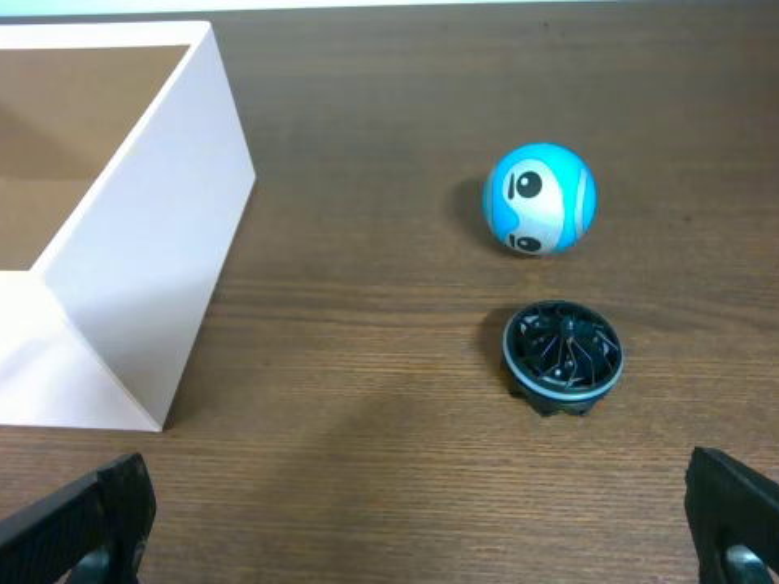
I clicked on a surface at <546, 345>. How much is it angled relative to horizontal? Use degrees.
8 degrees
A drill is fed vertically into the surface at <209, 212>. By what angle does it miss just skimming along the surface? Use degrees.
0 degrees
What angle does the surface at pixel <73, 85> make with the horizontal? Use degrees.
90 degrees
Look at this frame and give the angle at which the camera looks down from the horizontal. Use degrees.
49 degrees
